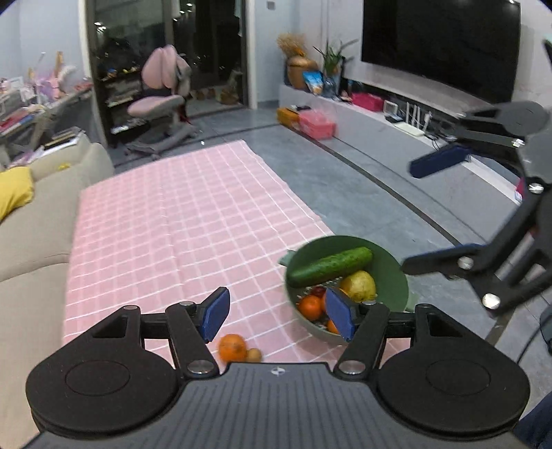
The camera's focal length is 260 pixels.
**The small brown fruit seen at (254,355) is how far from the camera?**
It's 34.6 cm away.

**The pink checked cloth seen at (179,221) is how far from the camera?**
It's 60.4 cm away.

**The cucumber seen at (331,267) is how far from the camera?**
It's 38.9 cm away.

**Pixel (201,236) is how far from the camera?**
It's 56.5 cm away.

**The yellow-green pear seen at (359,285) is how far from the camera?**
It's 39.2 cm away.

